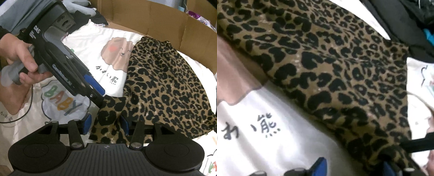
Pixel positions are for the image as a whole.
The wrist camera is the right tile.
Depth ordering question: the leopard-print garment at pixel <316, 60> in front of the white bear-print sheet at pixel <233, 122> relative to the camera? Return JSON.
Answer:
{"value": false}
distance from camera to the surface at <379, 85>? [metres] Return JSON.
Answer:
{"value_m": 0.301}
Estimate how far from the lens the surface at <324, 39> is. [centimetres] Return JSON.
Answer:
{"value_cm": 29.2}
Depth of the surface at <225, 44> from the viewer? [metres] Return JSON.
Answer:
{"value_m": 0.200}
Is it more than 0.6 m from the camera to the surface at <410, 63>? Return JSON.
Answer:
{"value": false}
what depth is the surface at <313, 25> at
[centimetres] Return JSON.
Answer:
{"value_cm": 28.8}
